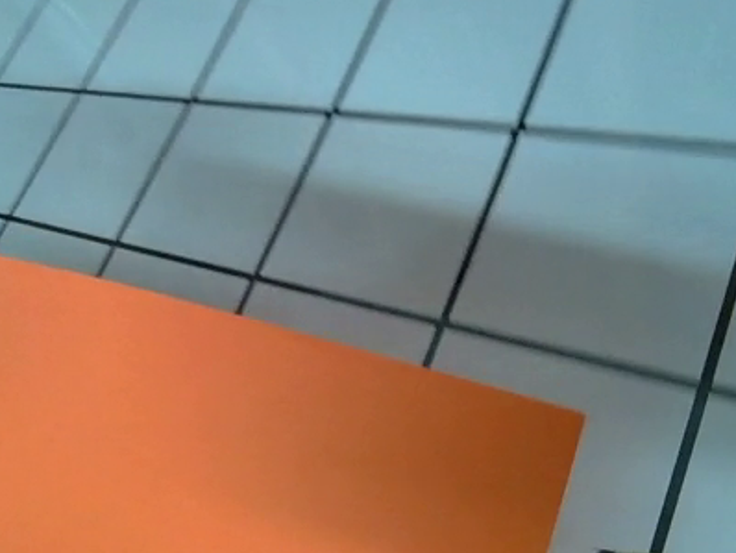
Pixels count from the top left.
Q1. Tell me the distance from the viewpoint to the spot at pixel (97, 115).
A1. The spot at pixel (97, 115) sits about 464 mm away.

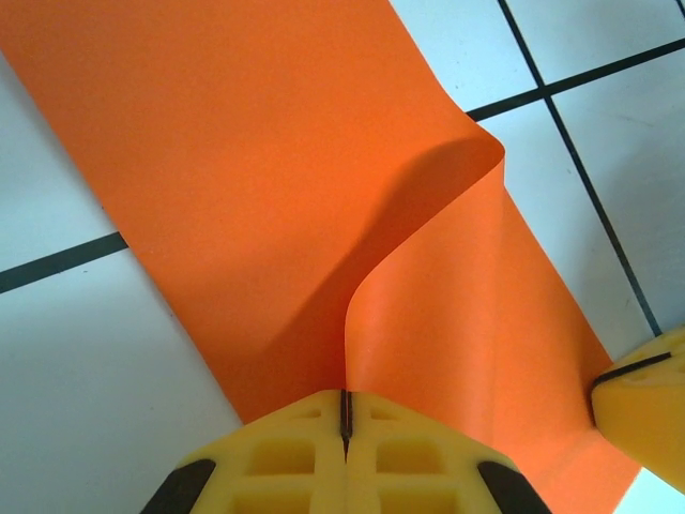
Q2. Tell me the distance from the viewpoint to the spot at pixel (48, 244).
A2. The spot at pixel (48, 244) sits about 84 mm away.

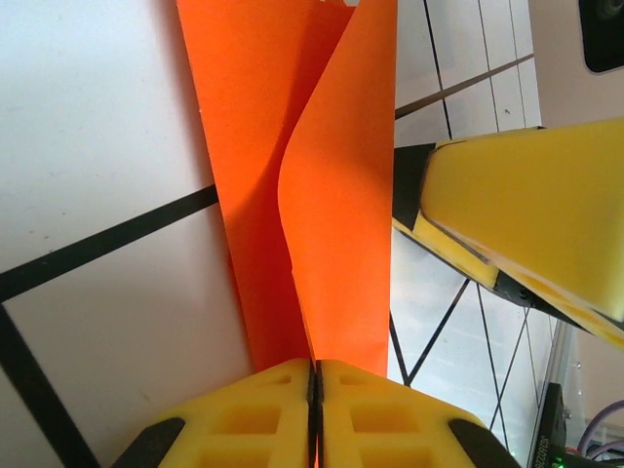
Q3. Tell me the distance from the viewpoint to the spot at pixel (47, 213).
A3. The spot at pixel (47, 213) sits about 62 mm away.

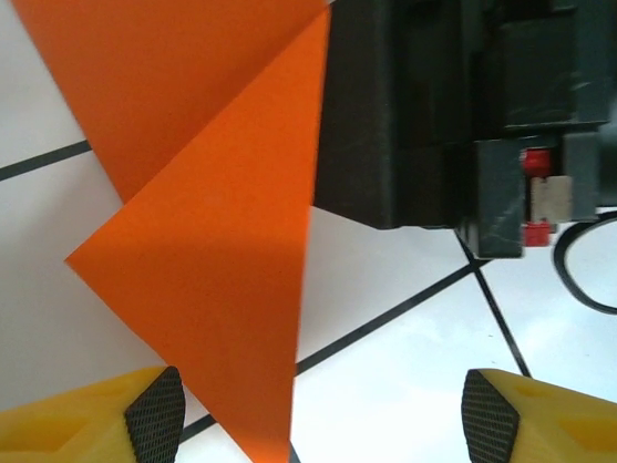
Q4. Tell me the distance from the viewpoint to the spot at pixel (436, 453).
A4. The spot at pixel (436, 453) sits about 165 mm away.

